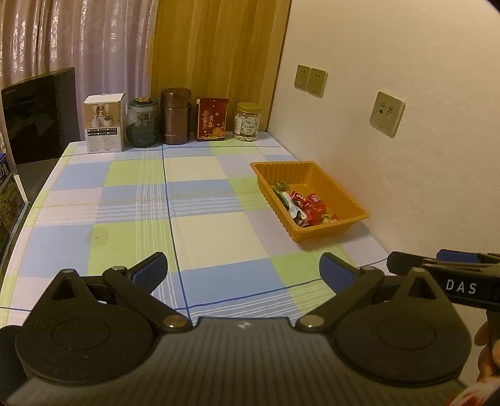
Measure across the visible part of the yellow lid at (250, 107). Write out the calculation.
Real size ≈ 9.6 cm
Opposite edges: (236, 107), (261, 108)
Size in the image = √((261 - 236)² + (108 - 107)²) = 25 px
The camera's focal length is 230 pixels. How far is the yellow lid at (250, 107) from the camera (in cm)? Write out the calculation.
Depth = focal length × real size / size in the image = 230 × 9.6 / 25 = 88.3 cm
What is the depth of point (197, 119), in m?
0.81
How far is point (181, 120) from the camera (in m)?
0.77
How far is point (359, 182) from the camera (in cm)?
57.7
